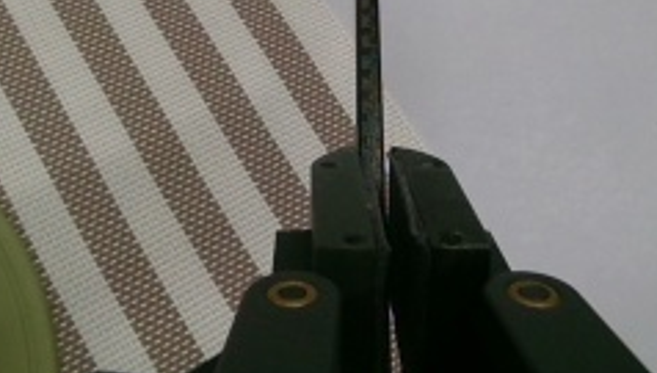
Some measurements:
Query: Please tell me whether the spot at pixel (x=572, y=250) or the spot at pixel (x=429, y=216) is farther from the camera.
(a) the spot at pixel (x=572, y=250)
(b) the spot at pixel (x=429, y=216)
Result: (a)
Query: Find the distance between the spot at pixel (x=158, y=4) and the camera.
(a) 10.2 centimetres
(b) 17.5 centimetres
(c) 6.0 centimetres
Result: (b)
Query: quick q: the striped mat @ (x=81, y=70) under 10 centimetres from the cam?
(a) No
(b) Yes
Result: (a)
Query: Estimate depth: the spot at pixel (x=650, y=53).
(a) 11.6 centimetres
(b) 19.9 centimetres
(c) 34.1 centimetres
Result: (b)
